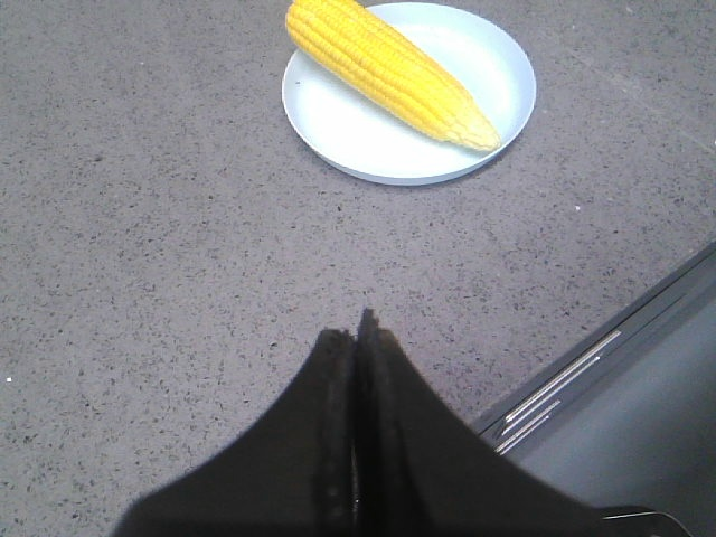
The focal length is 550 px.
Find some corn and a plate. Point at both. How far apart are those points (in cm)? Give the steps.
Corn: at (361, 49), depth: about 37.5 cm
Plate: at (351, 133), depth: about 39.6 cm
Offset in the image plane: about 5.3 cm
Depth offset = 39.6 - 37.5 = 2.1 cm
Straight-line distance = sqrt(offset in the image plane^2 + depth offset^2) = sqrt(5.3^2 + 2.1^2) = 5.7 cm
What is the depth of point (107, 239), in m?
0.361
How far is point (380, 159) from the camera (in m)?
0.381
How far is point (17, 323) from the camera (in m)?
0.331
